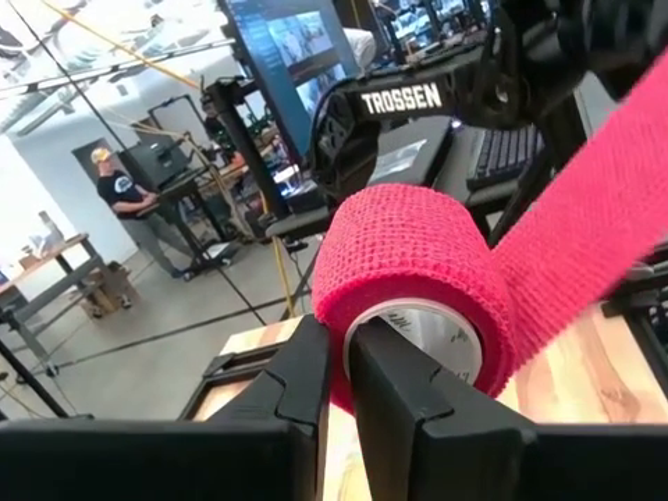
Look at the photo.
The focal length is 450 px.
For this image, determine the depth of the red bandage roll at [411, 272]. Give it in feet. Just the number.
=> 0.3
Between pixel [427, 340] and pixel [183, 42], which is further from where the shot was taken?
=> pixel [183, 42]
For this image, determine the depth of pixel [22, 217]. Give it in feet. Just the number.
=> 15.2
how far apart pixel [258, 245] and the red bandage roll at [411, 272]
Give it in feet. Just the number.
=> 15.0
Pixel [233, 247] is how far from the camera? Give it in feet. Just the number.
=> 15.2
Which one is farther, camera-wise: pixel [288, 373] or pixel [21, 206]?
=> pixel [21, 206]
